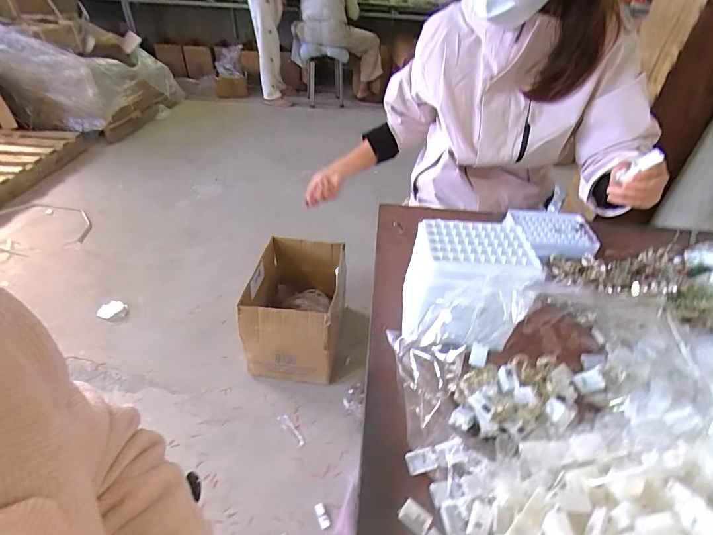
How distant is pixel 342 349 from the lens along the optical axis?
4.831ft

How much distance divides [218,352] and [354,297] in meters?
0.558

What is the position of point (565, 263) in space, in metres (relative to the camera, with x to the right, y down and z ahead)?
(0.330, -0.006, 0.611)

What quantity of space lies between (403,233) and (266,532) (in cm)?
80.7

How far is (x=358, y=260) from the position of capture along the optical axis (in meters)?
1.576

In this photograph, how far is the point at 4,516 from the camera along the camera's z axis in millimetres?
185

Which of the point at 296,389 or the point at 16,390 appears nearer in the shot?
the point at 16,390

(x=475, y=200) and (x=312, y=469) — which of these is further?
(x=312, y=469)

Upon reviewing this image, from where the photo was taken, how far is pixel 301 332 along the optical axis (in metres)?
1.126

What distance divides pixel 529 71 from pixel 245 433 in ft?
3.804

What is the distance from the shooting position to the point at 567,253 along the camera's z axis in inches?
24.44

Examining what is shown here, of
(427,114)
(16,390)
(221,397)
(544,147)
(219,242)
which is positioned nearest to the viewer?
(16,390)

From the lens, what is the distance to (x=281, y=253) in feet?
4.615

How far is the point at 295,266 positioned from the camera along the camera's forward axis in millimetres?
1424

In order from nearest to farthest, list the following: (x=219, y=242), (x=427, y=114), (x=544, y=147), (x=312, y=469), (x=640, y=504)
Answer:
(x=640, y=504) < (x=544, y=147) < (x=427, y=114) < (x=312, y=469) < (x=219, y=242)

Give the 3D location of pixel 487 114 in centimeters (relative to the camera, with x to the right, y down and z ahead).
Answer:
(27.3, -31.8, 80.4)

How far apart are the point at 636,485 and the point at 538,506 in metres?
0.080

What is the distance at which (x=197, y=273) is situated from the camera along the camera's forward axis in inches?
65.49

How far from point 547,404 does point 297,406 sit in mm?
925

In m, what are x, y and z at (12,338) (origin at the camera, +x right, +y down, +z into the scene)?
(-0.184, 0.038, 0.208)

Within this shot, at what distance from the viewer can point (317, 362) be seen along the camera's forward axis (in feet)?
3.832

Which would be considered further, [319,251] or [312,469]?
[319,251]

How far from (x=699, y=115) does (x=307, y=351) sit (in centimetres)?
126.7
